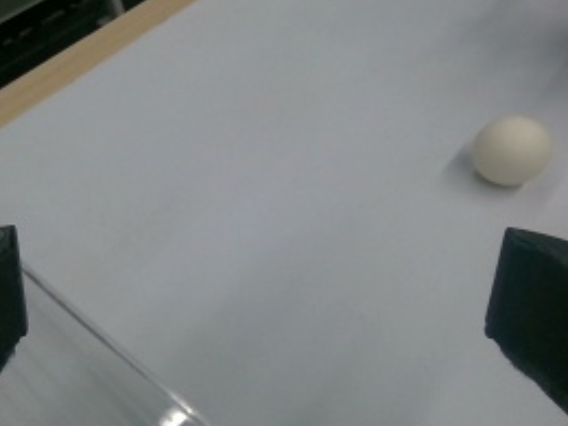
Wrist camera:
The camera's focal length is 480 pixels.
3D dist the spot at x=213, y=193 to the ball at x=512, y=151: 180 millimeters
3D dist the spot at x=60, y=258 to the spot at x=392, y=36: 337 millimeters
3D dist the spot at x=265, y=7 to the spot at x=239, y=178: 249 millimeters
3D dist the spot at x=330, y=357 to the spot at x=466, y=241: 106 millimeters
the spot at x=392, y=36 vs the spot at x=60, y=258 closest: the spot at x=60, y=258
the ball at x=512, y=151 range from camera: 285 millimeters
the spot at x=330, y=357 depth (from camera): 244 millimeters
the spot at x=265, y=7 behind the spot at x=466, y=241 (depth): 207 millimeters
